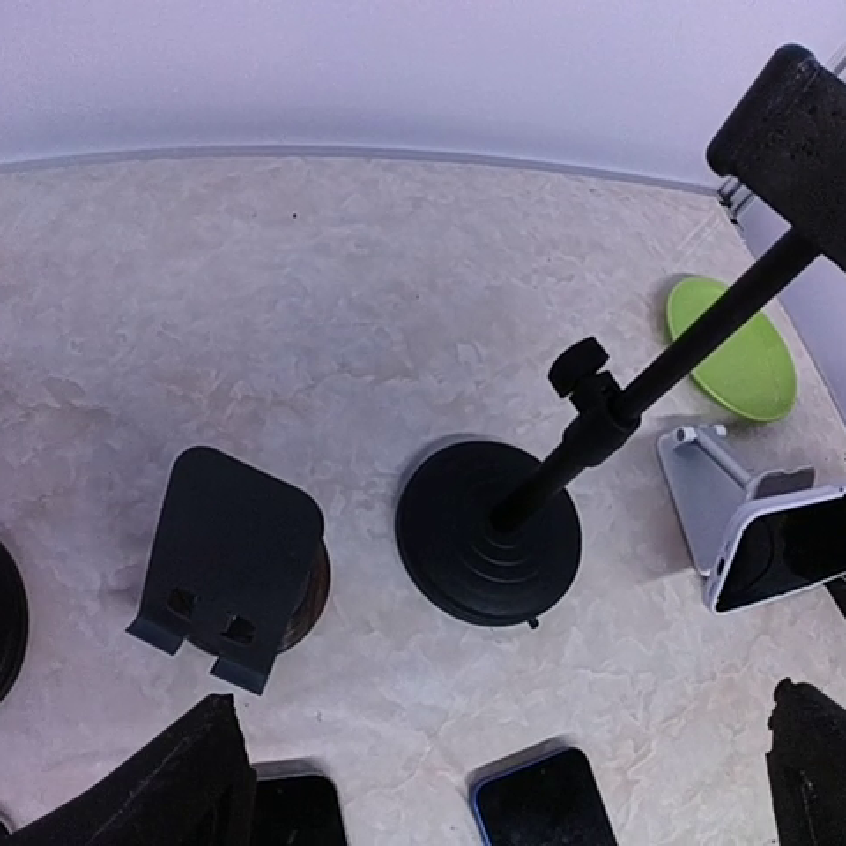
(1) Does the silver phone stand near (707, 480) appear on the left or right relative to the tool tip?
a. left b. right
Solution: b
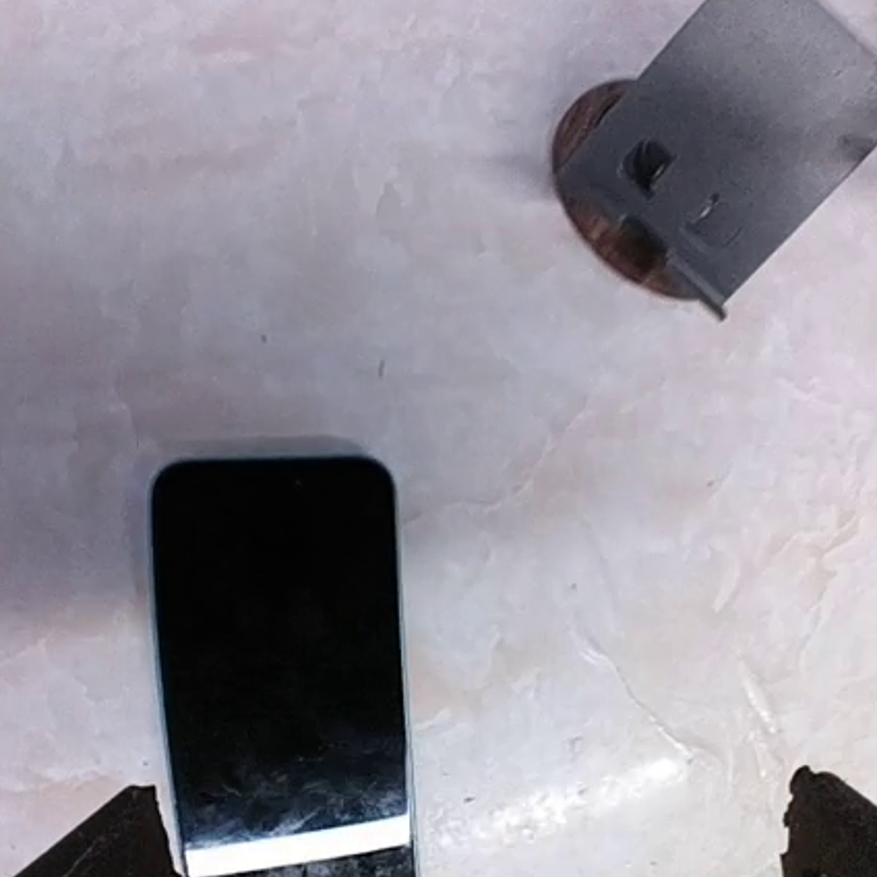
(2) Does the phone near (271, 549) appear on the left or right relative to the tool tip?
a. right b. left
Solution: b
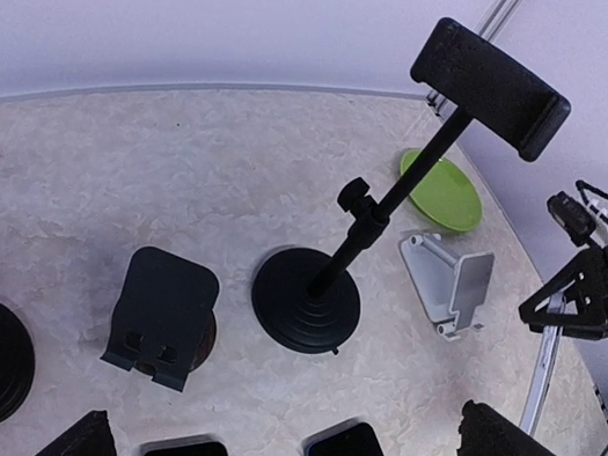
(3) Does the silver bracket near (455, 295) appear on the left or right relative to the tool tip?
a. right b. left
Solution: a
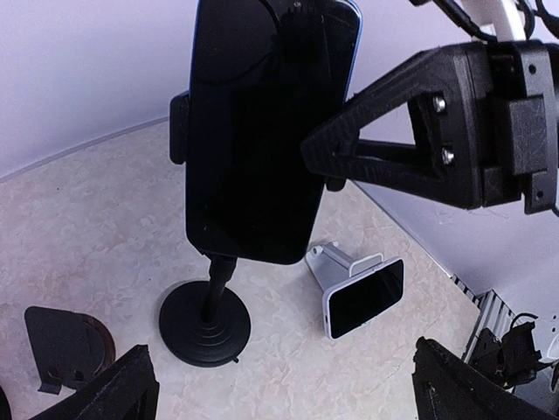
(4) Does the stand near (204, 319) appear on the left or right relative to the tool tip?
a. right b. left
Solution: b
